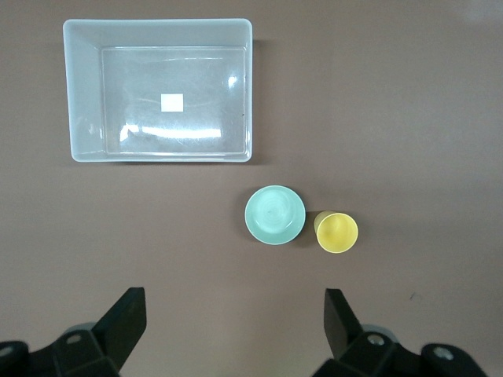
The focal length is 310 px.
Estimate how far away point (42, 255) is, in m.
0.66
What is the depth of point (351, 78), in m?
0.62
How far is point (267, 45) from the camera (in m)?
0.61
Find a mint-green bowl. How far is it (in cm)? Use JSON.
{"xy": [274, 214], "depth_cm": 64.6}
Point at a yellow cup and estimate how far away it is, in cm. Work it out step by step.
Location: (337, 232)
Edge pixels: (322, 247), (352, 218)
Size in pixels = √((352 − 322)² + (247 − 218)²) = 42 px
Actual size ≈ 7.8 cm
Depth = focal length × actual size ÷ size in pixels = 310 × 7.8 ÷ 42 = 57.6 cm
